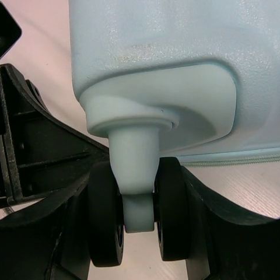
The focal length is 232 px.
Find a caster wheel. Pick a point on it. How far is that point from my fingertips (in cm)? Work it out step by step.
Where the fingertips would meet: pixel (139, 171), depth: about 14.9 cm
Caster wheel: pixel (105, 222), depth: about 8.6 cm
Forward = object depth - fingertip depth = 8.6 - 14.9 = -6.3 cm
Right of the fingertips: about -1.0 cm
Down from the fingertips: about 1.1 cm
Distance = sqrt(forward^2 + right^2 + down^2) = sqrt((-6.3)^2 + (-1.0)^2 + 1.1^2) = 6.5 cm
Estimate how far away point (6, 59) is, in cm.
40.5
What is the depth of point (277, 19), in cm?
9.8
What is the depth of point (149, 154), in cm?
10.8
